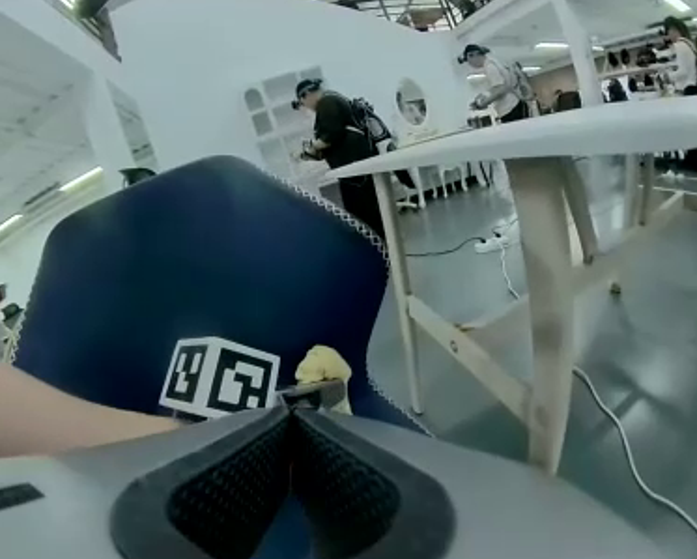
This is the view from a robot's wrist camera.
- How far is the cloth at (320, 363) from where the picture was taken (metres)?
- 0.34 metres
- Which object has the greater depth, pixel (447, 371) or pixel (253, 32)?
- Pixel (253, 32)
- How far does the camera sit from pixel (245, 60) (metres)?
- 2.38 metres
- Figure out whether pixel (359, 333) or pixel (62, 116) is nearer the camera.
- Pixel (359, 333)
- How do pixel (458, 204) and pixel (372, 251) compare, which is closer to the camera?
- Pixel (372, 251)
